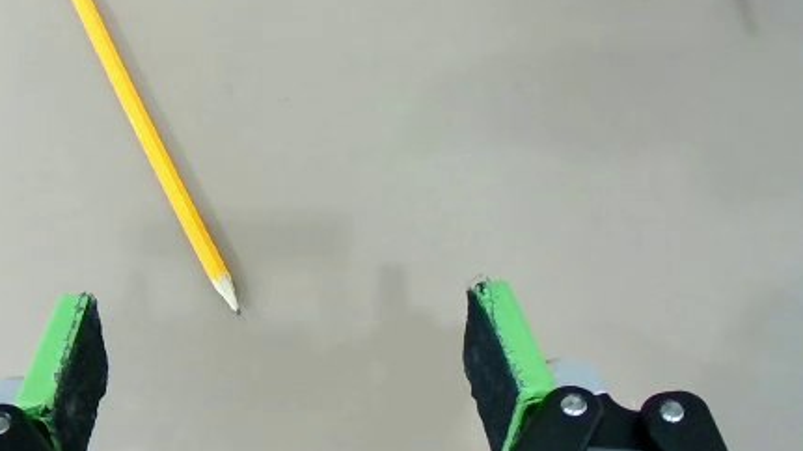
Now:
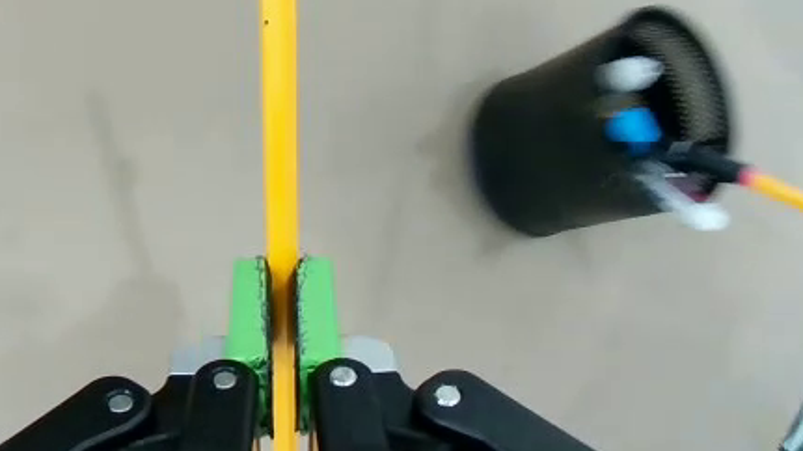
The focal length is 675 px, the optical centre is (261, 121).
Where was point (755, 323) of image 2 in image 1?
out of view
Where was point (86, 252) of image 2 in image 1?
out of view
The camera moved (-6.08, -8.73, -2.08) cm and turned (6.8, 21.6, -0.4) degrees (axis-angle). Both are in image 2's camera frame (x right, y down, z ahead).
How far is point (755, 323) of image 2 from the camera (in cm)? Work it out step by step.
In image 1: out of view, so can't triangulate
Depth ~ 33.5 cm
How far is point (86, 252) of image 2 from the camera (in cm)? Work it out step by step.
In image 1: out of view, so can't triangulate
Depth ~ 26.1 cm
